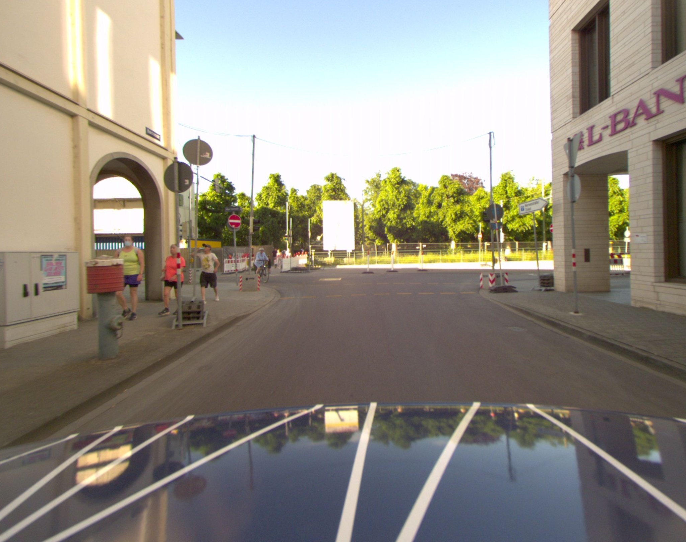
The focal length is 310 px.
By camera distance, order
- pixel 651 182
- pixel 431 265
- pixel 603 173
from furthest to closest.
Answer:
pixel 431 265, pixel 603 173, pixel 651 182

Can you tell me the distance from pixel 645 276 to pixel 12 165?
1215cm

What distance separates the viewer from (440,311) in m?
7.67

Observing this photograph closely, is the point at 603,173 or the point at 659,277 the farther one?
the point at 603,173

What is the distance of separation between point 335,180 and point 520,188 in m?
21.8

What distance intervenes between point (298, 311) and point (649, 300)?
826cm

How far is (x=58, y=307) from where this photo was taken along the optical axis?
582cm

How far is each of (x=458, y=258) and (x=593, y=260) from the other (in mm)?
20387

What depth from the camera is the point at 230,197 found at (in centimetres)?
3658

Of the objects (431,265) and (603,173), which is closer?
(603,173)

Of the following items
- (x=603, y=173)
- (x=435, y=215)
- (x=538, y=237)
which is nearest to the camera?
(x=603, y=173)

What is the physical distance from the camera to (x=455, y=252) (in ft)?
112

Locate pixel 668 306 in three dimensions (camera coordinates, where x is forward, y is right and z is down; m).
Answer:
(5.57, 6.61, 0.74)

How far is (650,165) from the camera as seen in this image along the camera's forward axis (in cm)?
567

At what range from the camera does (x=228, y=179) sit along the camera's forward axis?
36527 millimetres

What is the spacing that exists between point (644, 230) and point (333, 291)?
9.43 metres

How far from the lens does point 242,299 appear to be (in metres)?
10.8

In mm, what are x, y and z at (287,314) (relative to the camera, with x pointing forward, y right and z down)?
(8412, -1409, 1125)

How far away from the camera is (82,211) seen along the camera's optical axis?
21.8ft

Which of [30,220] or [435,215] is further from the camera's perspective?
[435,215]

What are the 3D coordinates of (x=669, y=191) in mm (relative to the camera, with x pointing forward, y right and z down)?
(5533, 6786, -1634)

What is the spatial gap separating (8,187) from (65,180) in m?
1.00

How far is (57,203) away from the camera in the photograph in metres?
6.28
